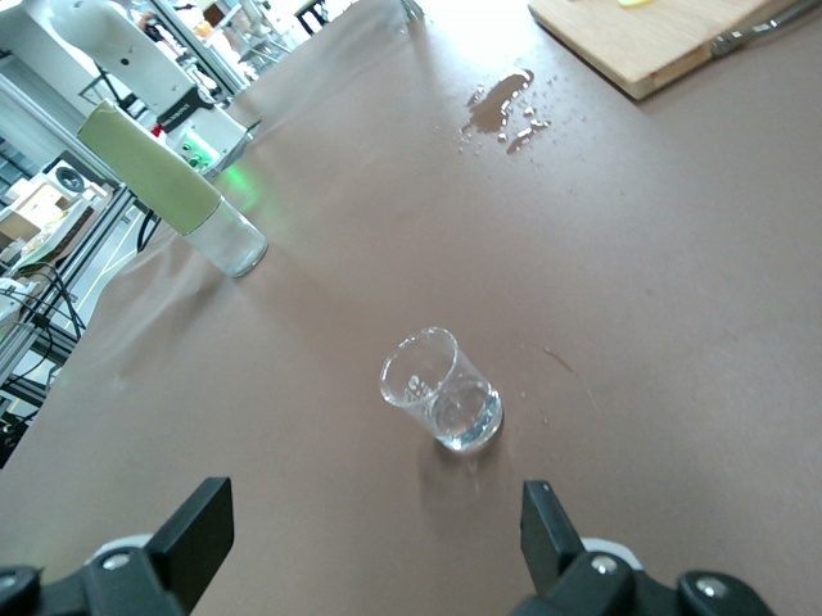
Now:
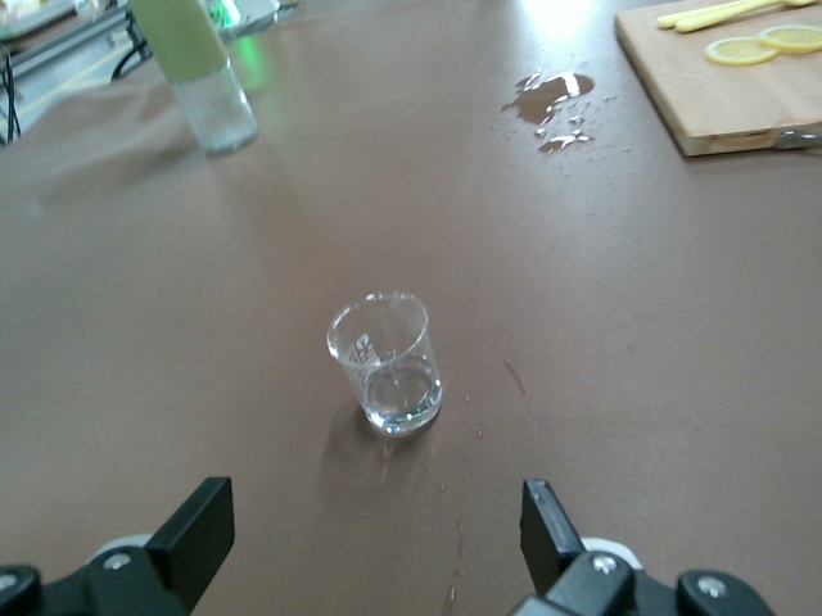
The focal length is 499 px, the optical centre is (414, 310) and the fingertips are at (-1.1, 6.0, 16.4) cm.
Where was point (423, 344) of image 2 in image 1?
[462, 364]
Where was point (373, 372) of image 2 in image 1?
[434, 404]
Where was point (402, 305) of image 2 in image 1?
[432, 338]
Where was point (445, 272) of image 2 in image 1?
[464, 294]
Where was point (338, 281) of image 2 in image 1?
[379, 339]
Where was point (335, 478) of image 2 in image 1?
[437, 507]
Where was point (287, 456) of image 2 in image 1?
[391, 504]
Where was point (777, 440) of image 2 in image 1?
[814, 318]
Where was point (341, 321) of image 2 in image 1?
[387, 373]
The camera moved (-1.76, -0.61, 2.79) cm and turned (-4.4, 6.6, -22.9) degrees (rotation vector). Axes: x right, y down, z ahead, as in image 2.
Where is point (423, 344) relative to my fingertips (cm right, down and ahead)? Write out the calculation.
In image 1: (462, 364)
Lens distortion: small
Without the rotation = (462, 364) rotated by (4.4, -6.6, 22.9) degrees = (389, 329)
Disparity in x = 389 - 423 = -34 px
Pixels from centre = 389 - 414 = -25 px
Depth = (focal length × move right - pixels from centre × move ahead) / disparity = (499 × (-1.76) - (-25) × 2.79) / (-34) = (-878.24 - (-69.75)) / (-34) = -808.49 / (-34) = 23.8 cm
Right of the camera = (x - centre x) × depth / focal length = (423 - 414) × 23.8 / 499 = 0.4 cm
Down from the camera = (y - centre y) × depth / focal length = (344 - 310) × 23.8 / 499 = 1.6 cm
From the fingertips = (right, down, depth) - fingertips = (0.4, 1.6, 23.8) - (-1.1, 6.0, 16.4) = (1.5, -4.4, 7.4) cm
Between the fingers? no
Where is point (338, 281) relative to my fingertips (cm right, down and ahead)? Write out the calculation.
In image 1: (379, 339)
Lens distortion: small
Without the rotation = (379, 339) rotated by (4.4, -6.6, 22.9) degrees = (321, 274)
Disparity in x = 321 - 338 = -17 px
Pixels from centre = 321 - 414 = -93 px
Depth = (focal length × move right - pixels from centre × move ahead) / disparity = (499 × (-1.76) - (-93) × 2.79) / (-17) = (-878.24 - (-259.47)) / (-17) = -618.77 / (-17) = 36.4 cm
Right of the camera = (x - centre x) × depth / focal length = (338 - 414) × 36.4 / 499 = -5.5 cm
Down from the camera = (y - centre y) × depth / focal length = (281 - 310) × 36.4 / 499 = -2.1 cm
From the fingertips = (right, down, depth) - fingertips = (-5.5, -2.1, 36.4) - (-1.1, 6.0, 16.4) = (-4.4, -8.1, 20.0) cm
Between the fingers? no
